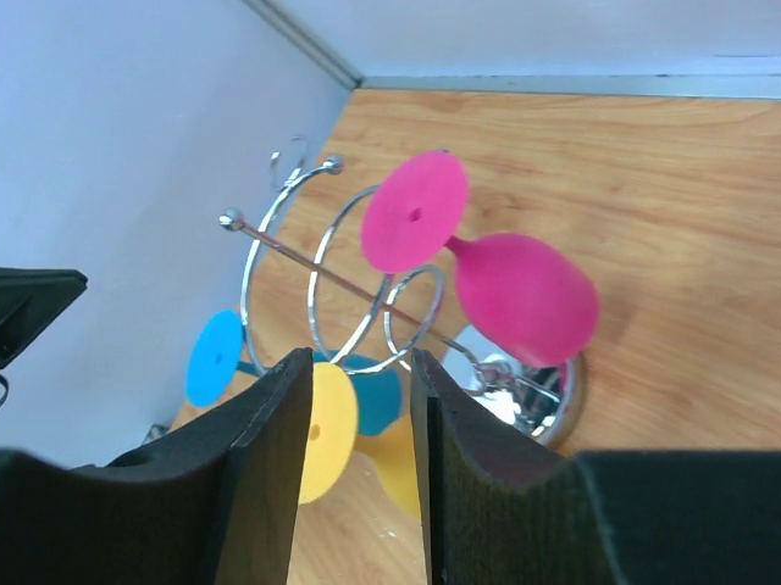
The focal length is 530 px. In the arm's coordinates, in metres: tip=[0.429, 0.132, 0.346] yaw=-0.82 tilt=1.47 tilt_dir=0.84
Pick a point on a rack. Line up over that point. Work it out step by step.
Rack: at (535, 390)
Spot straight below the gripper: (672, 513)
Offset right in the image ≈ -0.077 m
Offset up in the image ≈ 0.105 m
Image right, in the arm's axes = (cos(yaw), sin(yaw)) = (cos(-0.82), sin(-0.82)) = (0.682, -0.731)
Image up, in the arm's axes = (-sin(yaw), cos(yaw)) = (0.731, 0.682)
Move = offset right × image right + offset up × image up = -0.077 × (0.682, -0.731) + 0.105 × (0.731, 0.682) = (0.024, 0.128) m
Target = tip + move = (0.429, 0.132) + (0.024, 0.128) = (0.453, 0.260) m
Distance to move = √(0.024² + 0.128²) = 0.130 m
Lined up before the move (within 0.02 m)? 0.130 ≥ 0.02, so no
